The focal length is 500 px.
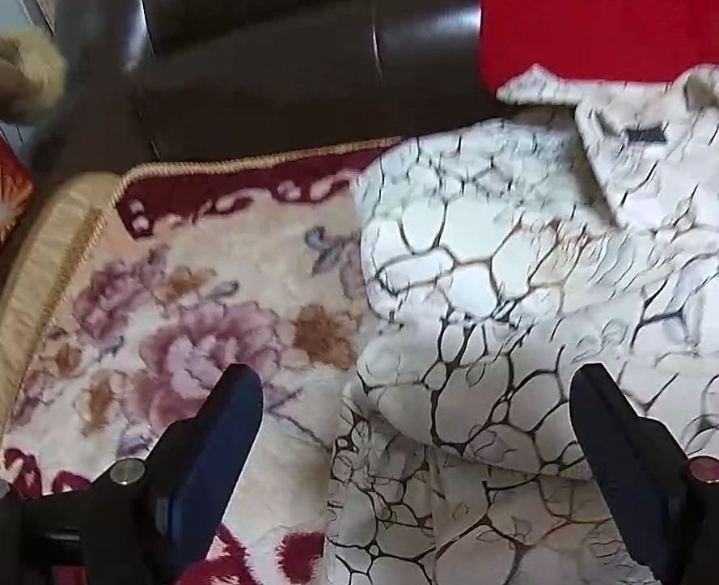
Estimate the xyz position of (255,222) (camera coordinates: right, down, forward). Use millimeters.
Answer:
(-97, -64, 455)

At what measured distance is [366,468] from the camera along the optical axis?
0.236 metres

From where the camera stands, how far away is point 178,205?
530 mm

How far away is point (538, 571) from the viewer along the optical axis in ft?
0.532

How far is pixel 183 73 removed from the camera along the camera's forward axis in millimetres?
568

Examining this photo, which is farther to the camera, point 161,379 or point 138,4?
point 138,4

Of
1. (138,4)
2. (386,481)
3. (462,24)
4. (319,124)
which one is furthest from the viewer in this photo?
(138,4)

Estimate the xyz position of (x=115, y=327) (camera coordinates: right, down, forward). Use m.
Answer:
(-0.227, 0.036, 0.422)

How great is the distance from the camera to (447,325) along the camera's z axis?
0.828ft

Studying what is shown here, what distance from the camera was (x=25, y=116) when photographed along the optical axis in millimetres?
568

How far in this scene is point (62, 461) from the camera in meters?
0.335

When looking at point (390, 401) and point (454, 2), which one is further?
point (454, 2)

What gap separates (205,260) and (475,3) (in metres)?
0.359

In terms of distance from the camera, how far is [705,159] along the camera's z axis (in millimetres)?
295

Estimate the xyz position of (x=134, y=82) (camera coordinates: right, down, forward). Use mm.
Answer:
(-329, -286, 613)

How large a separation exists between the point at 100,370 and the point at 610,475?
412 millimetres

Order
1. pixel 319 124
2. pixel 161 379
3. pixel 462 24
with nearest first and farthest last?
pixel 161 379, pixel 462 24, pixel 319 124

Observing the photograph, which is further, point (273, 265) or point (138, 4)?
point (138, 4)

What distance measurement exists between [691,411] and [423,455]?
12.6 cm

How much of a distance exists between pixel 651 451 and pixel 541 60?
43.5 centimetres

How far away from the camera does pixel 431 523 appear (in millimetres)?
217

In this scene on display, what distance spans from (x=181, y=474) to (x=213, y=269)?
365mm

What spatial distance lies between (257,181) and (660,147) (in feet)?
1.282
